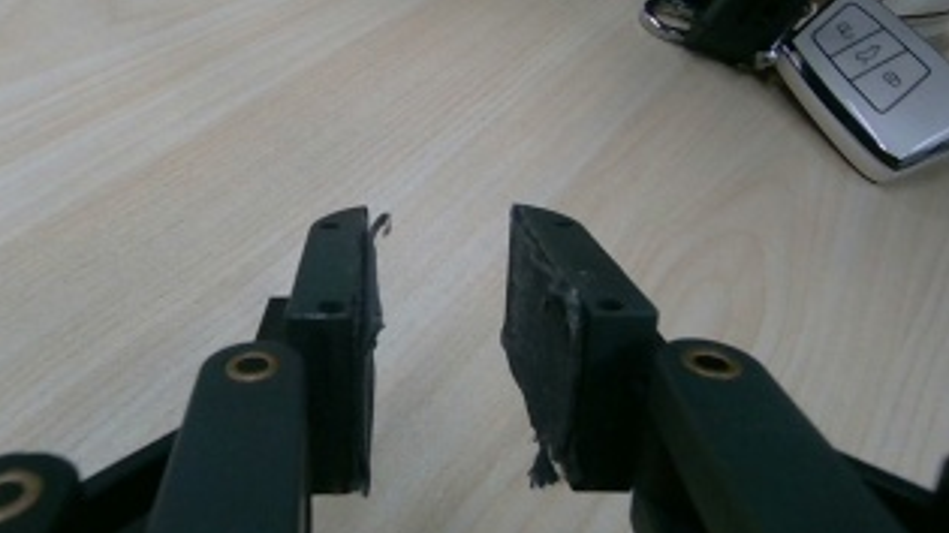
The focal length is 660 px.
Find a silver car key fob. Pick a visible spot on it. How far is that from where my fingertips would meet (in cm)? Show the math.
Where the fingertips would meet: at (444, 257), depth: about 11.4 cm
Silver car key fob: at (893, 100), depth: about 20.0 cm
Forward = object depth - fingertip depth = 20.0 - 11.4 = 8.6 cm
Right of the fingertips: about 14.6 cm
Down from the fingertips: about -4.2 cm
Straight-line distance = sqrt(forward^2 + right^2 + down^2) = sqrt(8.6^2 + 14.6^2 + (-4.2)^2) = 17.5 cm
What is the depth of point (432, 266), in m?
0.160
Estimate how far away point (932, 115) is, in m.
0.196
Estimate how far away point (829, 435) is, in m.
0.147
